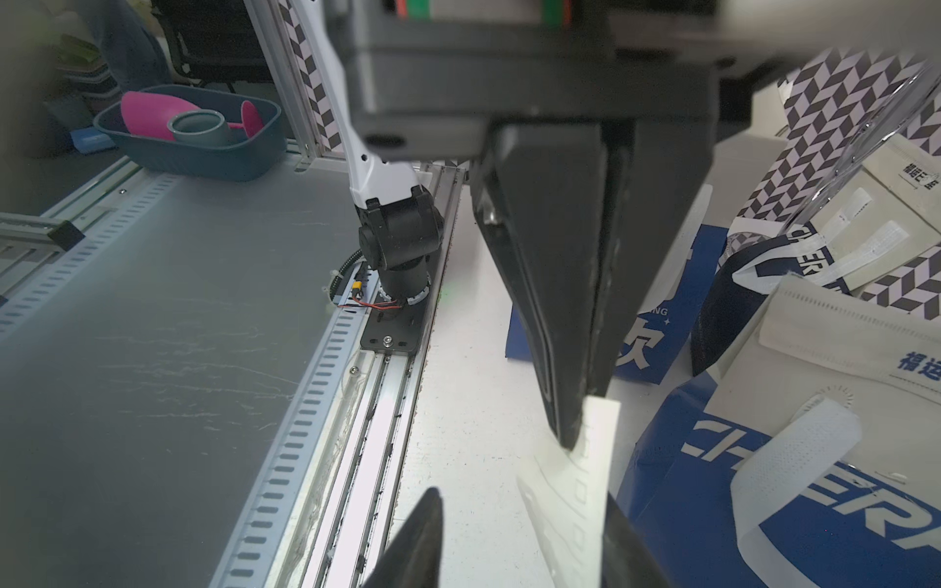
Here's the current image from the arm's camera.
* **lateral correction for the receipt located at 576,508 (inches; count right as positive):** 0.7
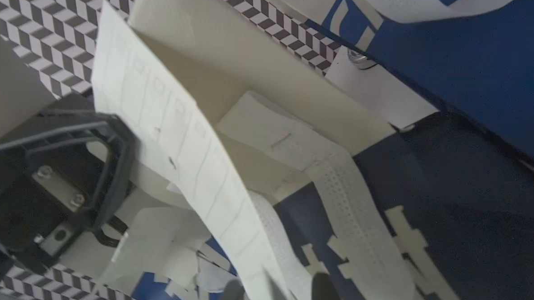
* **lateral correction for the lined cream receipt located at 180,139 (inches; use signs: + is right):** -1.3
